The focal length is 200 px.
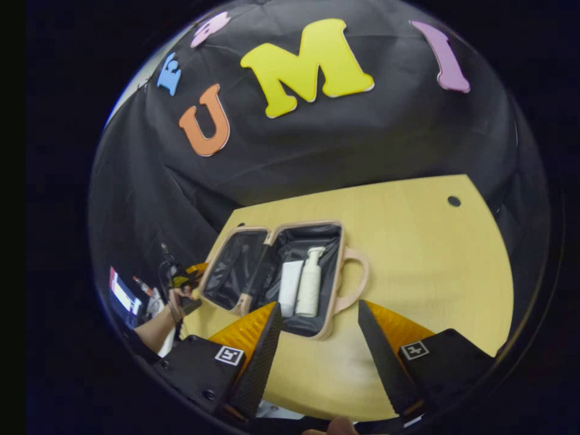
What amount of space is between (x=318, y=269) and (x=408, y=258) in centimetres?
23.9

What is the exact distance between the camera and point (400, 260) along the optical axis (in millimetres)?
439

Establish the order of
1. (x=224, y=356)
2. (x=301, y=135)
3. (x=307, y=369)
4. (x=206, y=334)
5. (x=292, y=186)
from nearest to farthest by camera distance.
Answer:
(x=224, y=356), (x=307, y=369), (x=206, y=334), (x=301, y=135), (x=292, y=186)

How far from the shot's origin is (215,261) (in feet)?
2.115

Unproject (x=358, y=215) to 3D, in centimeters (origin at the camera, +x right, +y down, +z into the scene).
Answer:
(22.5, -0.9, 62.6)

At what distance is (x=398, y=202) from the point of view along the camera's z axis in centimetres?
59.1

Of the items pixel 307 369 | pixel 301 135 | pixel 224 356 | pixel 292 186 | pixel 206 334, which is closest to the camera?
pixel 224 356

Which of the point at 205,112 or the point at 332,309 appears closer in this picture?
the point at 332,309

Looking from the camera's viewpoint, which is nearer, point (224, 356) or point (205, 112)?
point (224, 356)

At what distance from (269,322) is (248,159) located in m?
0.832

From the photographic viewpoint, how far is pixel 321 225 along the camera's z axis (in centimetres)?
56.4

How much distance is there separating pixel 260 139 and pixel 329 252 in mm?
561

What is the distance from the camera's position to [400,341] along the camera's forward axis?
0.071 m

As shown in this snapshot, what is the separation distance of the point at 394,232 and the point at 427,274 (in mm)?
178

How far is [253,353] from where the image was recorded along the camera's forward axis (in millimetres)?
75

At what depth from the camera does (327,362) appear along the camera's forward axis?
1.058 ft

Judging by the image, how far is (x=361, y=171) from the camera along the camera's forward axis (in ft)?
2.411

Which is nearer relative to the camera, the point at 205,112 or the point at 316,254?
the point at 316,254

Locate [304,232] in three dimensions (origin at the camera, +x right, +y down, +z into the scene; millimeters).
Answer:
(43, 52, 600)

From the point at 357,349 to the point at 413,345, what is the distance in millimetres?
375

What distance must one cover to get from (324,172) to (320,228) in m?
0.332

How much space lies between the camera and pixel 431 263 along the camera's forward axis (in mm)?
386

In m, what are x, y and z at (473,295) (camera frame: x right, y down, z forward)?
(0.408, 0.187, 0.265)
